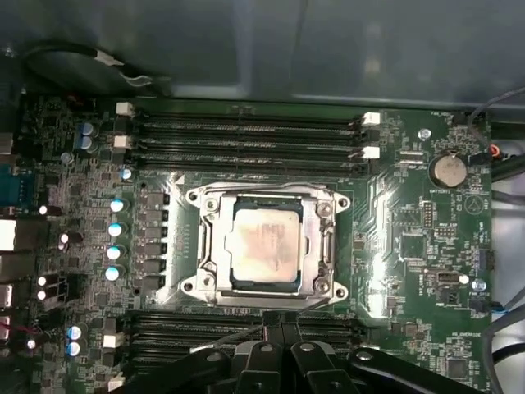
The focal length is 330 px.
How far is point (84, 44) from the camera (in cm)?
15.6
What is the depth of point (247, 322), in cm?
19.6
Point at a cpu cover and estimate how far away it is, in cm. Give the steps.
Pixel: (215, 247)
Opposite edges: (262, 308), (265, 184)
Size in pixels = √((265 − 262)² + (308 − 184)²) = 124 px
Real size ≈ 7.5 cm
Distance from the camera = focal length × real size / size in pixels = 330 × 7.5 / 124 = 20.0 cm
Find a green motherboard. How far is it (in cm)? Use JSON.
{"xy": [410, 238], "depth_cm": 20.4}
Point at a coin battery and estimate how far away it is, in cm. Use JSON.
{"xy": [449, 170], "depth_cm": 20.1}
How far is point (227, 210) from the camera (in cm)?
19.7
